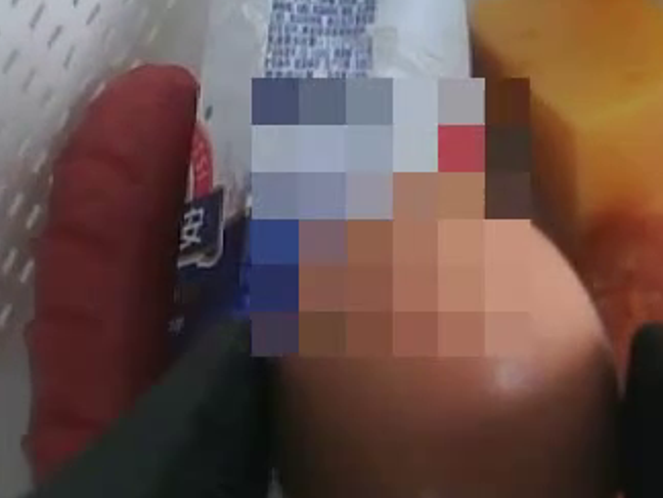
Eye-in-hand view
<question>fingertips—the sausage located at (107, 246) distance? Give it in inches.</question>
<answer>Roughly 3.3 in</answer>
